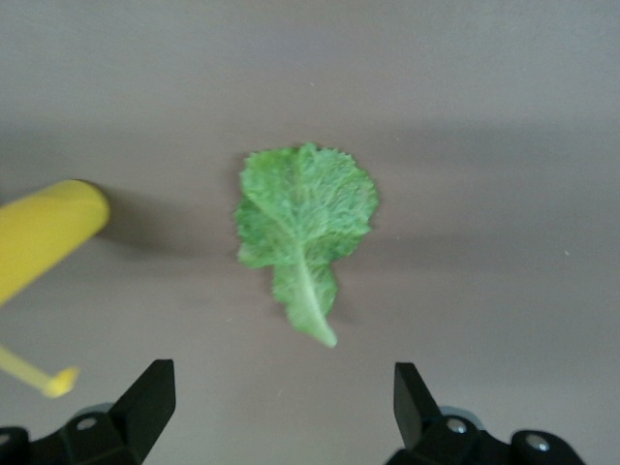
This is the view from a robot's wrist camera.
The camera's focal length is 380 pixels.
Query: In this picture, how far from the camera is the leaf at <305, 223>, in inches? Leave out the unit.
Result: 11.9
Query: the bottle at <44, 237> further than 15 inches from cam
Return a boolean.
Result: false
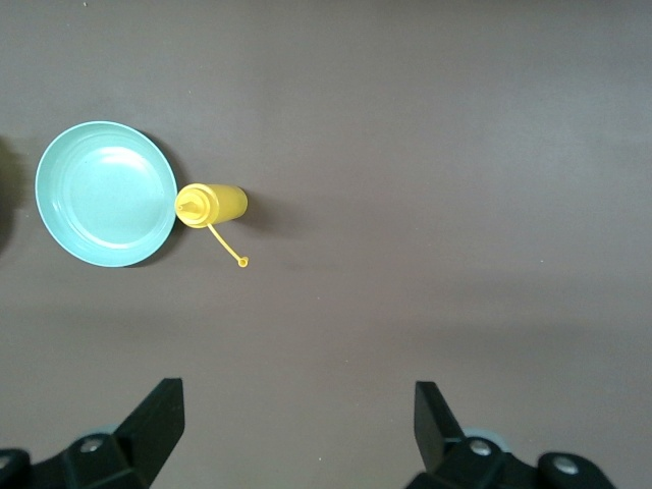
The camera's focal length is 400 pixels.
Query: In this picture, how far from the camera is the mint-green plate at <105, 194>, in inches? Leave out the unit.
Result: 21.9
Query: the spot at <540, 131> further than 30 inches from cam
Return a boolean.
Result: false
